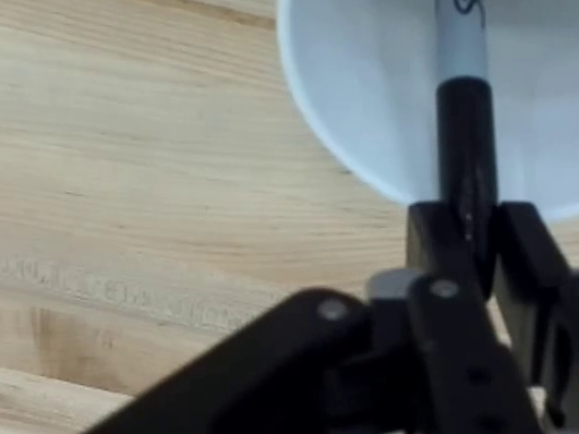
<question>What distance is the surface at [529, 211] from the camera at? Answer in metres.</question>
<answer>0.158</answer>
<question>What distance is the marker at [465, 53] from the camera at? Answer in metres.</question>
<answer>0.169</answer>
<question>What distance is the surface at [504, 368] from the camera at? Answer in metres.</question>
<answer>0.100</answer>
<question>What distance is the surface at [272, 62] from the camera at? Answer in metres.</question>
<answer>0.281</answer>
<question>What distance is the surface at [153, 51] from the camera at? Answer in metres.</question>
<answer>0.285</answer>
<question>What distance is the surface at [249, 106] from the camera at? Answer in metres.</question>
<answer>0.292</answer>
